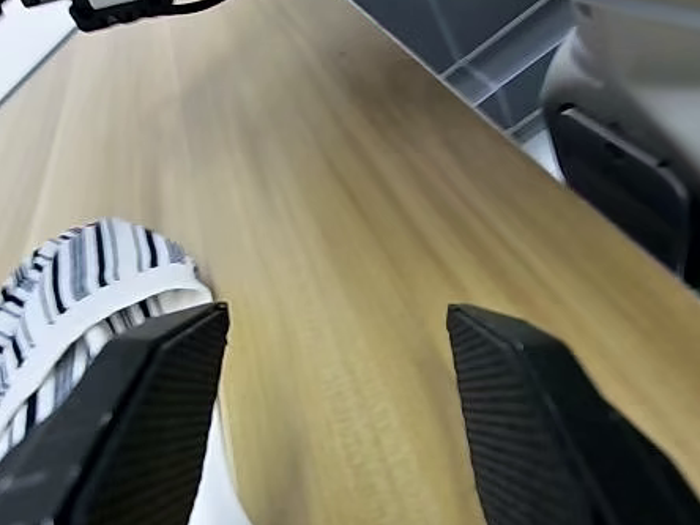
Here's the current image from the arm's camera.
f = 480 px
How far into the scene is the shirt @ (21, 325), counting from the camera? [m] about 0.187 metres
Could you check if the point at (268, 213) is closer to the camera than 0.4 metres? Return a boolean. true
please estimate depth for the point at (480, 450)
[m] about 0.087 metres
Compute the norm of the vector from the shirt @ (21, 325) to the point at (161, 37). [m] about 0.339 metres
